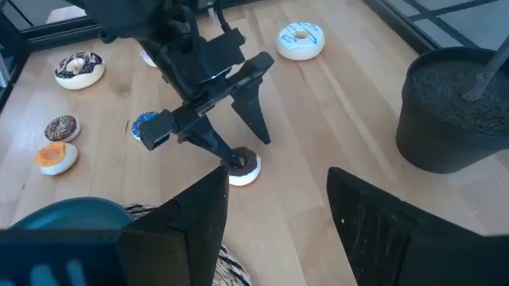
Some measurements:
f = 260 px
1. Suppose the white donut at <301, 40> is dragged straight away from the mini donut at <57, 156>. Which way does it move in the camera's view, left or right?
right
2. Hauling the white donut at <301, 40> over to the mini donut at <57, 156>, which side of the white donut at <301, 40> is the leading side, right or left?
left
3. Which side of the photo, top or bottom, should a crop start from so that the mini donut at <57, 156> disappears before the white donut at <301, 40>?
bottom
